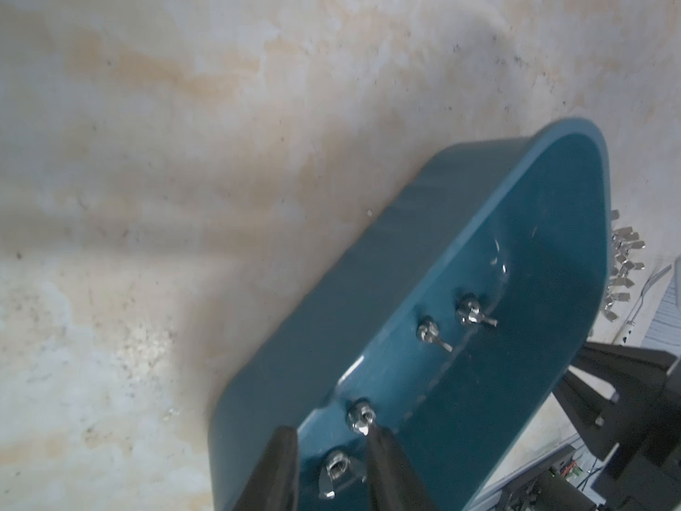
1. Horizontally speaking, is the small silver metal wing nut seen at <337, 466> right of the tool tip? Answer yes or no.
Yes.
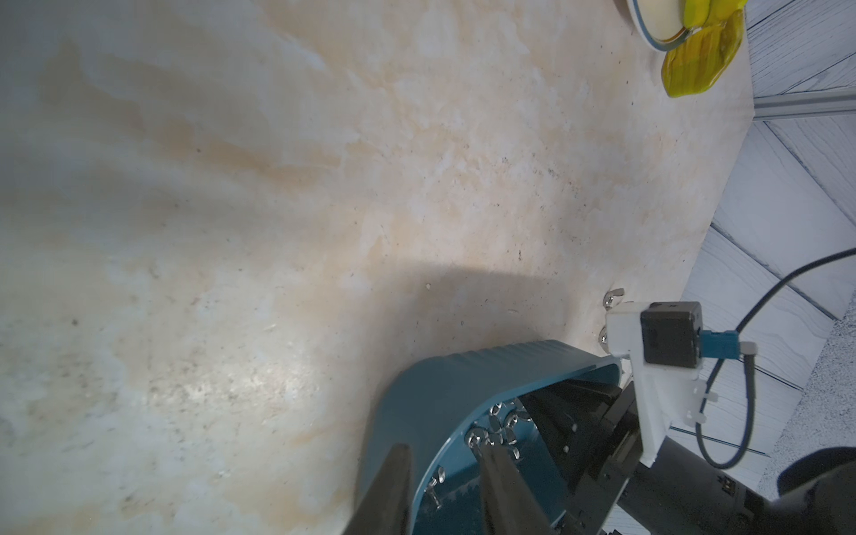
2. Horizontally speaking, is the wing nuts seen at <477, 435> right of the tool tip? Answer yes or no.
Yes.
